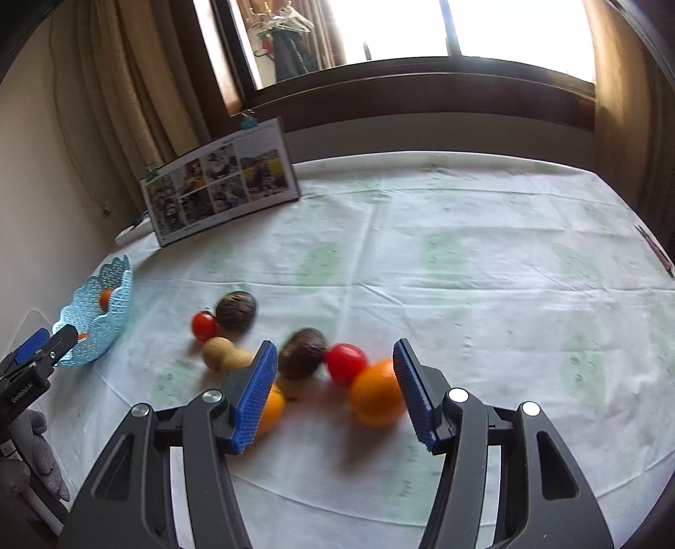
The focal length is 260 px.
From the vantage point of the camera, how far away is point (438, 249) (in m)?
0.237

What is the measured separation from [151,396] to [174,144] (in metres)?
0.829

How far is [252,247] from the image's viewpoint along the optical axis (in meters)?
0.319

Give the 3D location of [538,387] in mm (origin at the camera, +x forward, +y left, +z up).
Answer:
(119, -132, -70)

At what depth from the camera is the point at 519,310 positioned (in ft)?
0.542

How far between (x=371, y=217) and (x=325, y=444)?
0.248 meters

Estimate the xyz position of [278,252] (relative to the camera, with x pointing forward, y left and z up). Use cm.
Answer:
(29.6, 6.7, 3.1)

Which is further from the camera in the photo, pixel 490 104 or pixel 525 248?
pixel 490 104

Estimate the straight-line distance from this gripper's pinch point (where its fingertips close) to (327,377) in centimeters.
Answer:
5.0

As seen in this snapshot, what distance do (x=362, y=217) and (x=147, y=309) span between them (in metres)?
0.310

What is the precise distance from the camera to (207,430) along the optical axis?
0.187 feet

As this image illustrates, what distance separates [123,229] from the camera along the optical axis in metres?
0.764

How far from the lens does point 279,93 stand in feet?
2.288

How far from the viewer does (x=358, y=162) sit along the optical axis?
41.9cm

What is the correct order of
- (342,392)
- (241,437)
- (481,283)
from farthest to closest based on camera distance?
(481,283) → (342,392) → (241,437)

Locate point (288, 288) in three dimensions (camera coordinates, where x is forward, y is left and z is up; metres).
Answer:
(0.247, 0.046, -0.009)

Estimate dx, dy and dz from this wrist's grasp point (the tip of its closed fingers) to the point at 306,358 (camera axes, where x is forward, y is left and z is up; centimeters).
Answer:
(3.0, 1.9, -1.4)

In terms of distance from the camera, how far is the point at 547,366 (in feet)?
0.414

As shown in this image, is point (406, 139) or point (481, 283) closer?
point (481, 283)

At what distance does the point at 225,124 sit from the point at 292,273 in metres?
0.757

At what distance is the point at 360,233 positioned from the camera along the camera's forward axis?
0.285 metres

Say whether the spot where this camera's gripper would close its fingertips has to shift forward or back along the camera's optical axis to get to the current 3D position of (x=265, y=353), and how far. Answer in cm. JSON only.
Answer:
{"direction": "back", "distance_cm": 2.1}

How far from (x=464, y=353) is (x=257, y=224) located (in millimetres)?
318

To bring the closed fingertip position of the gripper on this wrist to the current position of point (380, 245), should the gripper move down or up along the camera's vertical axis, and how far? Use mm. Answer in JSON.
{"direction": "up", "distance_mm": 71}

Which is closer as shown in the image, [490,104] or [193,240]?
[193,240]

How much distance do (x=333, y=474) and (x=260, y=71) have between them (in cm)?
107.3

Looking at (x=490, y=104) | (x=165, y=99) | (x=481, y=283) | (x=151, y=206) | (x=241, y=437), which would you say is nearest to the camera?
(x=241, y=437)
